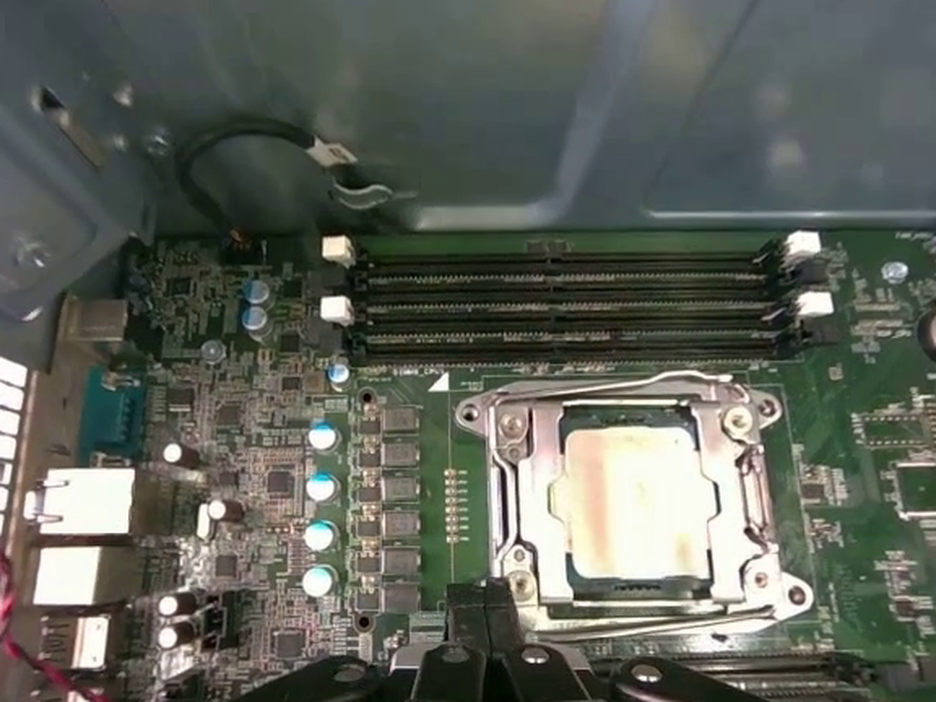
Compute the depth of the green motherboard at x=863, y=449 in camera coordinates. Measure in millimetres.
200 millimetres

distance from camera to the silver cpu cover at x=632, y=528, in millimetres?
185 millimetres

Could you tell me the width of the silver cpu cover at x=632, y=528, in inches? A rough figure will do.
3 inches

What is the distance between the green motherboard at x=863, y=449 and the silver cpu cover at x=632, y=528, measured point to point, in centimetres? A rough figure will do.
8 centimetres

